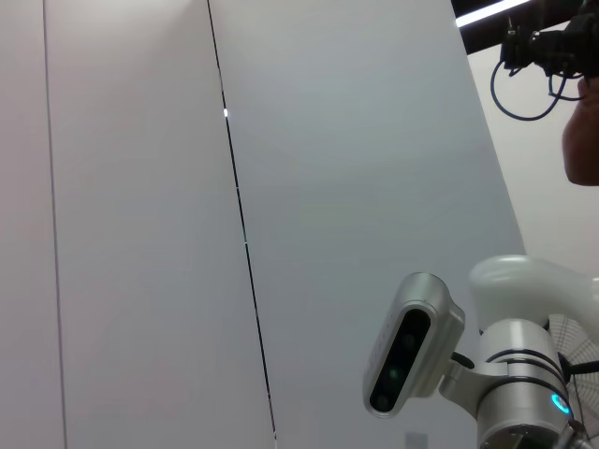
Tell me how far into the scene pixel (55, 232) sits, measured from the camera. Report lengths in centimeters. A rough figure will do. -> 54 cm
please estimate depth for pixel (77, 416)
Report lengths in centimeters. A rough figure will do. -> 51 cm
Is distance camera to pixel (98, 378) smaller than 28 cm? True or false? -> False
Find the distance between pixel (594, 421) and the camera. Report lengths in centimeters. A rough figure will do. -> 249 cm
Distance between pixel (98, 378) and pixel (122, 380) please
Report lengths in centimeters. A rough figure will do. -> 3 cm
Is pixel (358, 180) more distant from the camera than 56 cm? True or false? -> True
